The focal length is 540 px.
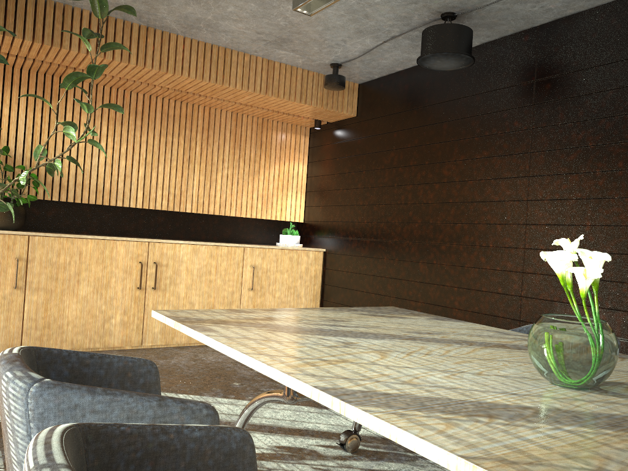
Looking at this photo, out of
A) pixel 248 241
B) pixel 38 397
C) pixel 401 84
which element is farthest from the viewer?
pixel 248 241

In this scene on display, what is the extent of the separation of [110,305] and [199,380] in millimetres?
1643

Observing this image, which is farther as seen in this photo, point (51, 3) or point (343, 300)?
point (343, 300)

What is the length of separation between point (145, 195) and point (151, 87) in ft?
4.38

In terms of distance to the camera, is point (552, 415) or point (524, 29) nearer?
point (552, 415)

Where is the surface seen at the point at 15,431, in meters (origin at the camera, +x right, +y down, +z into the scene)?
(-0.86, 0.57, 1.58)

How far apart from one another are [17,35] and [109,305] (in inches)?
113

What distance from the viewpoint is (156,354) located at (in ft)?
19.9

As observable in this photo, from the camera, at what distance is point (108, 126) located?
6591 mm

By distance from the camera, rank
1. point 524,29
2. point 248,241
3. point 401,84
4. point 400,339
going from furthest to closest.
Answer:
point 248,241, point 401,84, point 524,29, point 400,339

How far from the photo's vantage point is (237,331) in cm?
257

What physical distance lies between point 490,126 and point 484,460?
15.4ft

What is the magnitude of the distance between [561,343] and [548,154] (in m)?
3.43

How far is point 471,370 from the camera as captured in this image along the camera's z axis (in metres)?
2.08

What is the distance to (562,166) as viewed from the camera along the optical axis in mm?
4704

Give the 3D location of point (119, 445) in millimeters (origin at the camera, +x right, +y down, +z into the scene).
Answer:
(-473, 511, 1324)

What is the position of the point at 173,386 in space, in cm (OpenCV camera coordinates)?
(-125, 135, 484)

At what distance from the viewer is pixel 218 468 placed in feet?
4.90

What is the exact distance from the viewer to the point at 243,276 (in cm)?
696

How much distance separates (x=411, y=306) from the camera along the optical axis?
20.2 feet

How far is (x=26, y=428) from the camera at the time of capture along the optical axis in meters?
1.55

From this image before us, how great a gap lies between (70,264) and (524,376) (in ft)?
16.7

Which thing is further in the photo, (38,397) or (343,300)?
(343,300)
